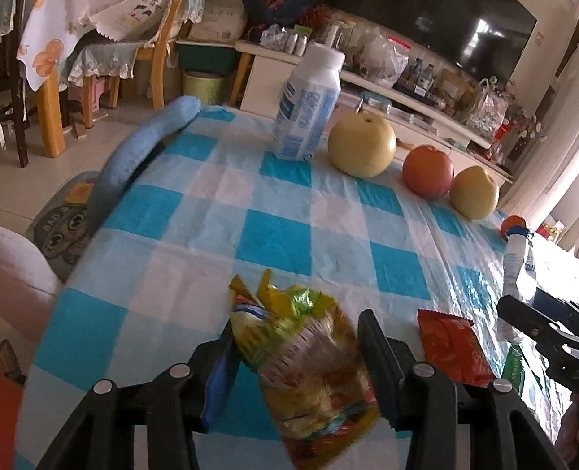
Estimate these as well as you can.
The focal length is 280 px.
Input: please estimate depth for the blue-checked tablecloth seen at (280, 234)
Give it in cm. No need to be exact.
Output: I'd estimate 22 cm.
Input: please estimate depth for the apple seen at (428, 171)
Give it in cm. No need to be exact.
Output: I'd estimate 32 cm.
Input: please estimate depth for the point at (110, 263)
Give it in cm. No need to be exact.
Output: I'd estimate 15 cm.
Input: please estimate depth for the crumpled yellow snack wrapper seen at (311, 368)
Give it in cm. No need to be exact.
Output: I'd estimate 9 cm.
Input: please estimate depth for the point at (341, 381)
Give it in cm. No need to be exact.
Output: I'd estimate 9 cm.
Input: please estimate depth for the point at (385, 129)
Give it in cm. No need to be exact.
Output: I'd estimate 29 cm.
